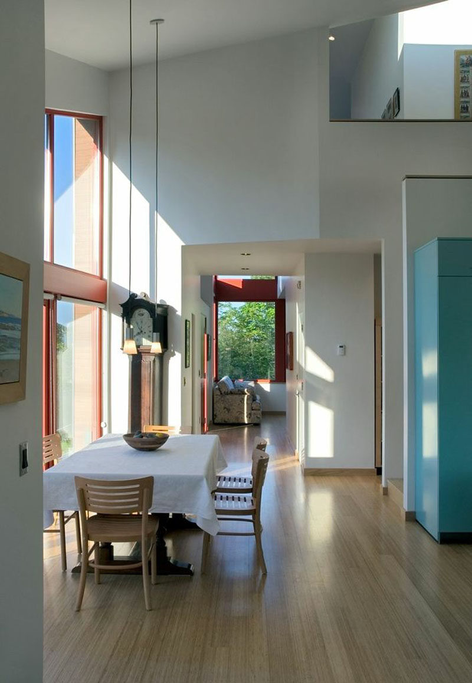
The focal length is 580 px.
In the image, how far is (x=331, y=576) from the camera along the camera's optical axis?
404 cm

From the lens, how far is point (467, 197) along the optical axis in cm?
530

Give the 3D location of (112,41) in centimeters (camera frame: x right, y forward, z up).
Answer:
(-128, 596, 310)

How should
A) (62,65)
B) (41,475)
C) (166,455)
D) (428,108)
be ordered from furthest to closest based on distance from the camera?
(428,108) > (62,65) > (166,455) > (41,475)

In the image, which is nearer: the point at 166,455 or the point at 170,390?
the point at 166,455

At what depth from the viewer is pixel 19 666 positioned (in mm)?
1972

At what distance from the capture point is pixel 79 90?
642 cm

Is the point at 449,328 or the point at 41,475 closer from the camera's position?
the point at 41,475

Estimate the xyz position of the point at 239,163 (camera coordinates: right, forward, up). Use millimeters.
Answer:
(37, 6598, 2032)

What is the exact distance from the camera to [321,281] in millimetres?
7336

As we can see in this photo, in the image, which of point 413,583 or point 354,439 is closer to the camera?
point 413,583

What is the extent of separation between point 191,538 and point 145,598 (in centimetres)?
142

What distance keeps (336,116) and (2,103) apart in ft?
40.8

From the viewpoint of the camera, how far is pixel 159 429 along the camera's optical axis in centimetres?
578

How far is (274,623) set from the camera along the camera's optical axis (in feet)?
11.0

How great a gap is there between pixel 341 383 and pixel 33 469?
18.2 ft

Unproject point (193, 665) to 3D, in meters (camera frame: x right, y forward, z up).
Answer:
(-0.22, 2.91, -1.63)

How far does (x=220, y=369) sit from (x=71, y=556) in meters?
10.4

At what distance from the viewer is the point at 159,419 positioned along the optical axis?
6.74 meters

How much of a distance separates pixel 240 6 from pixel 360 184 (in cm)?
216

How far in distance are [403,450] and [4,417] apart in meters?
5.17

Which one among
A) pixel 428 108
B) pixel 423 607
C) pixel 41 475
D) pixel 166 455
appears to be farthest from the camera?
pixel 428 108

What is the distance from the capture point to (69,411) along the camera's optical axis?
6.21 meters
